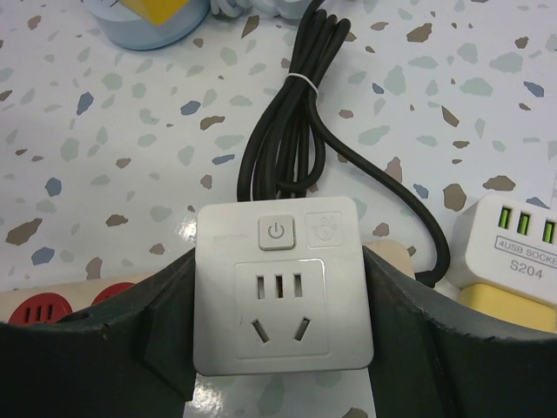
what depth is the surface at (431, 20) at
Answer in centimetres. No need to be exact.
24
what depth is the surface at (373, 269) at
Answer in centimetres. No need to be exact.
12
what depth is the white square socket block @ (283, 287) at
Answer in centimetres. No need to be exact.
12
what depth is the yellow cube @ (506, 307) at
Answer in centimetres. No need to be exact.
16
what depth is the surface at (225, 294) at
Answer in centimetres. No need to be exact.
12
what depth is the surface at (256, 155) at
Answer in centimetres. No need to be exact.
18
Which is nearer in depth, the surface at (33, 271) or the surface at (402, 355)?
surface at (402, 355)
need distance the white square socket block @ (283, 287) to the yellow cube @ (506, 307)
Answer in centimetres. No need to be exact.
11
